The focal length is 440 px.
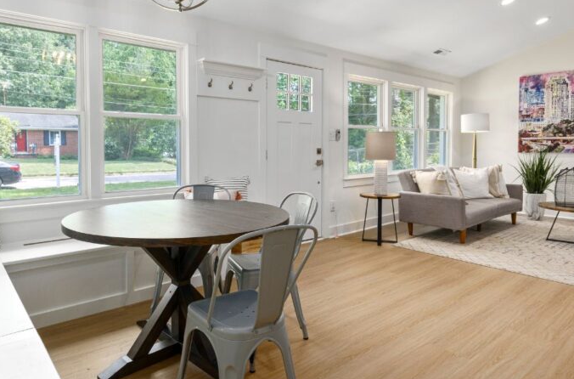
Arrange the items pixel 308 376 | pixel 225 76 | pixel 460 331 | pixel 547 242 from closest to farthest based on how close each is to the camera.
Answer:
pixel 308 376 → pixel 460 331 → pixel 225 76 → pixel 547 242

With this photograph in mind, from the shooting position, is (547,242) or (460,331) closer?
(460,331)

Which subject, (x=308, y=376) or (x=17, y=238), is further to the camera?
(x=17, y=238)

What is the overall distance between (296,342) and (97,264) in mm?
1557

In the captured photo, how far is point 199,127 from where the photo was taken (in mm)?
4248

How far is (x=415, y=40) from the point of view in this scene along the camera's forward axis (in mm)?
6094

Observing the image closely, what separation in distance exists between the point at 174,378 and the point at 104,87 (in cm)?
249

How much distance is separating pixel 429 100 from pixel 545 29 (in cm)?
188

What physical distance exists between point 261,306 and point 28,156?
251 centimetres

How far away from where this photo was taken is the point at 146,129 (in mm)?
3911

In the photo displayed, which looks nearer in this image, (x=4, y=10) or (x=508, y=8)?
(x=4, y=10)

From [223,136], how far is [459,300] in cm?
266

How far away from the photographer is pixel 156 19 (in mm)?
3863

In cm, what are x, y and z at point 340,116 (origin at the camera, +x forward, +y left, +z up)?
(587, -70, 95)

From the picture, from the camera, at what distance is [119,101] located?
12.2ft

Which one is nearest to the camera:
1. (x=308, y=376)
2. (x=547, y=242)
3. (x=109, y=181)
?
(x=308, y=376)

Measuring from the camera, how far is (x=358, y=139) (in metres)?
6.28

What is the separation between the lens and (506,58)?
7716mm

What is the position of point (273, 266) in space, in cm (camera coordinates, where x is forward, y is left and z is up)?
(172, 5, -31)

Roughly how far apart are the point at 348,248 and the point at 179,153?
225cm

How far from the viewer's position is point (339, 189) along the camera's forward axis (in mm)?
5895

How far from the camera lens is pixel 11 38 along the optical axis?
3149 millimetres

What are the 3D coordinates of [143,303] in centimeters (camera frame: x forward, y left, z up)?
(330, 112, -89)
